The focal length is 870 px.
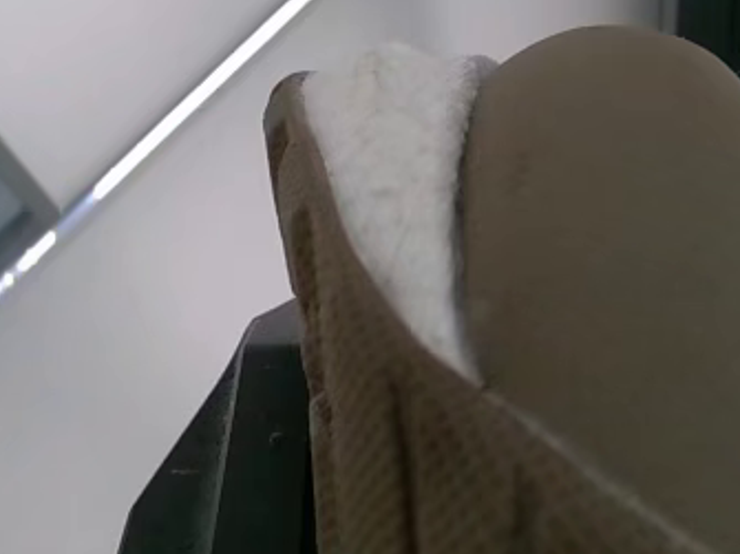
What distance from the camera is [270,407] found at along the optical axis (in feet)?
0.236

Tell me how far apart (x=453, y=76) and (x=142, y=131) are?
109.4cm

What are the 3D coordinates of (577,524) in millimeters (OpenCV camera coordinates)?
(13, 15, 54)

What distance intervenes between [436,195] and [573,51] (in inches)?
0.98

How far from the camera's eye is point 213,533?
6.4 cm

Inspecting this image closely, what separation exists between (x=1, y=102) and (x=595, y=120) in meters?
0.966

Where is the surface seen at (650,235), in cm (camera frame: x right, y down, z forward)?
(2.1, -0.3, 6.5)

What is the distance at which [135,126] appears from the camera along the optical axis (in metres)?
1.102

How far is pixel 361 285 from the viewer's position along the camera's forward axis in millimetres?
62

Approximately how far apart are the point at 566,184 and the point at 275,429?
30 mm

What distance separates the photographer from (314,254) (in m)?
0.067

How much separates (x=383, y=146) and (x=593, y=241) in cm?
1.8

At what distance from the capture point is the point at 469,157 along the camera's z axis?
2.89 inches

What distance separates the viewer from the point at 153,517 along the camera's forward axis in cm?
6.6

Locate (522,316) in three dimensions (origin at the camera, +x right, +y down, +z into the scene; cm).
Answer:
(1.1, 0.3, 6.2)

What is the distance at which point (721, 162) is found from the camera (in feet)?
0.232

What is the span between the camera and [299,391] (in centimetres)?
7.3
